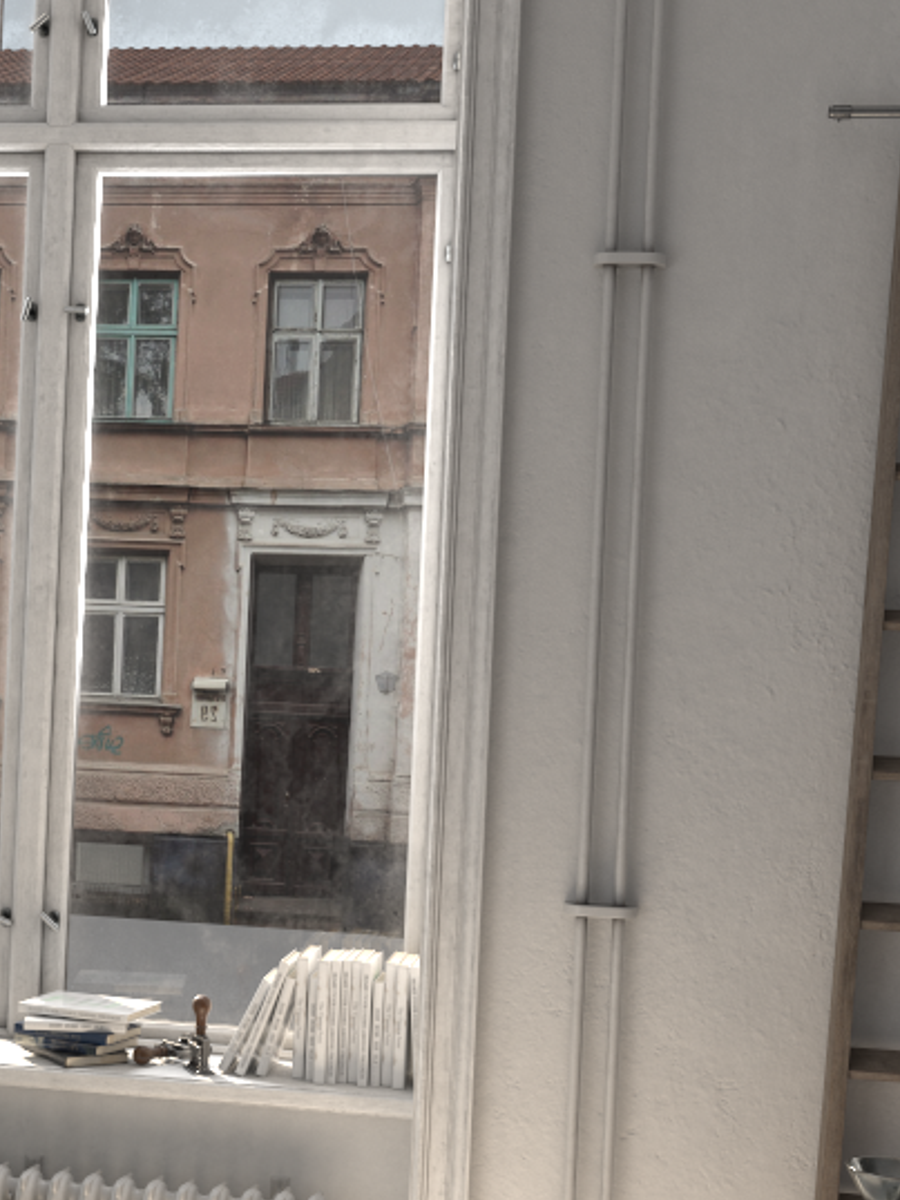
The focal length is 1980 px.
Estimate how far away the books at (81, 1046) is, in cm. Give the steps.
Edges: (16, 1042), (138, 1041)
True size: about 25.1 cm
Apparent size = sqrt((138 - 16)^2 + (1042 - 1041)^2) = 122 px
Depth = focal length * true size / apparent size = 1980 * 25.1 / 122 = 407.4 cm
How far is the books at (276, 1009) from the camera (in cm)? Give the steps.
Edges: (299, 952), (255, 1076)
True size: about 26.6 cm
Apparent size = sqrt((299 - 255)^2 + (1076 - 952)^2) = 132 px
Depth = focal length * true size / apparent size = 1980 * 26.6 / 132 = 399.0 cm
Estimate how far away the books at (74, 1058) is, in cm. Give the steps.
Edges: (16, 1042), (130, 1051)
True size: about 23.6 cm
Apparent size = sqrt((130 - 16)^2 + (1051 - 1042)^2) = 114 px
Depth = focal length * true size / apparent size = 1980 * 23.6 / 114 = 409.9 cm
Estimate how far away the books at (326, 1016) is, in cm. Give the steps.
Edges: (332, 949), (324, 1083)
True size: about 27.1 cm
Apparent size = sqrt((332 - 324)^2 + (1083 - 949)^2) = 134 px
Depth = focal length * true size / apparent size = 1980 * 27.1 / 134 = 400.4 cm
